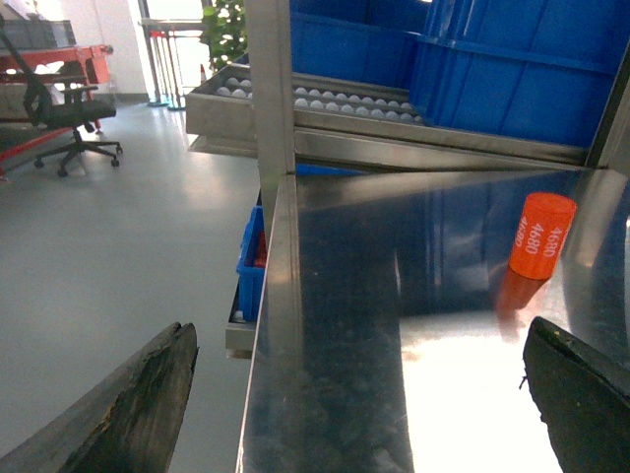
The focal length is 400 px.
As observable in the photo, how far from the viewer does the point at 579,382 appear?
0.257 ft

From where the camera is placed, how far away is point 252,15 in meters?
0.57

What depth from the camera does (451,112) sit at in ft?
2.56

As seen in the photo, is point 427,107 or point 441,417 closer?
point 441,417

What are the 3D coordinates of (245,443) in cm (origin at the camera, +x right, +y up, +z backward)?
(-5.1, -13.3, -25.9)

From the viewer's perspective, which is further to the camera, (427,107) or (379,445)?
(427,107)

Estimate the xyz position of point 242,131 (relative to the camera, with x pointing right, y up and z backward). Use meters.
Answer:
(-0.146, 0.203, -0.714)

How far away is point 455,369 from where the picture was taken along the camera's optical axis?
318 mm

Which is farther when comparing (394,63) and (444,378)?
(394,63)

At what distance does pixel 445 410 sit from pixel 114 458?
0.26 m

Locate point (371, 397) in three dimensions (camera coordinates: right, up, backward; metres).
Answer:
(0.036, -0.115, -0.292)

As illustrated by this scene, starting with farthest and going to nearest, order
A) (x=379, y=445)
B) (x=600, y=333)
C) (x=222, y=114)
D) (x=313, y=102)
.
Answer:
(x=313, y=102)
(x=222, y=114)
(x=600, y=333)
(x=379, y=445)

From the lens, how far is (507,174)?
0.71 meters

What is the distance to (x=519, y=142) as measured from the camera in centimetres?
75.4

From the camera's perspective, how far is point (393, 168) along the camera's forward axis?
0.75 meters

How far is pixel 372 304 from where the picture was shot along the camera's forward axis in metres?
0.39

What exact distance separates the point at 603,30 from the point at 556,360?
858 millimetres

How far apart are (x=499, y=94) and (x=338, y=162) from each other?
342 millimetres

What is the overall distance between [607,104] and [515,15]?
9.19 inches

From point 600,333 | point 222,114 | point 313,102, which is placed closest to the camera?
point 600,333

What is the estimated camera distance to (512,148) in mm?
755

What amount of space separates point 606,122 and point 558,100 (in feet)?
0.32

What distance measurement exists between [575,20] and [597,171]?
10.68 inches
